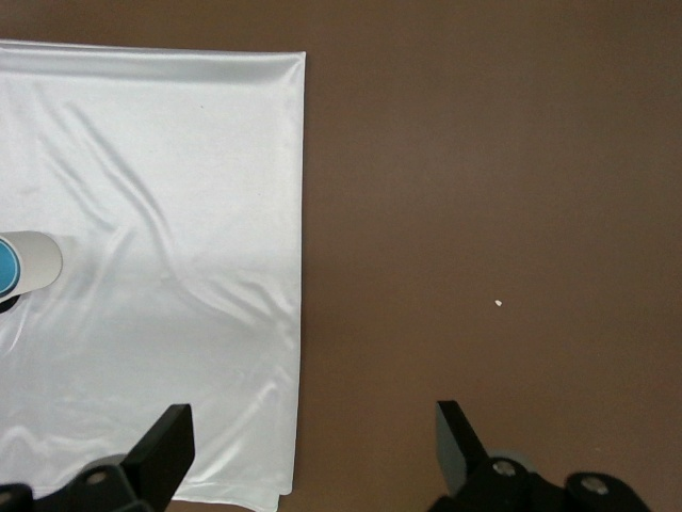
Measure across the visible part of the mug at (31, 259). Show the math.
Physical span ≈ 8.6 cm
Opposite edges: (31, 232), (31, 291)
Span in the image = 291 - 232 = 59 px
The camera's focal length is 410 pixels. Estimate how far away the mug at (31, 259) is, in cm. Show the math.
Distance = focal length · physical span / span in the image = 410 · 8.6 / 59 = 59.8 cm
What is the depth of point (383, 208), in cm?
61.2
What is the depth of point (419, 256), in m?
0.62
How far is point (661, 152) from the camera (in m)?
0.60
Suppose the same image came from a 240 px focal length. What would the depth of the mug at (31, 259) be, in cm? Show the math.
Distance = focal length · physical span / span in the image = 240 · 8.6 / 59 = 35.0 cm
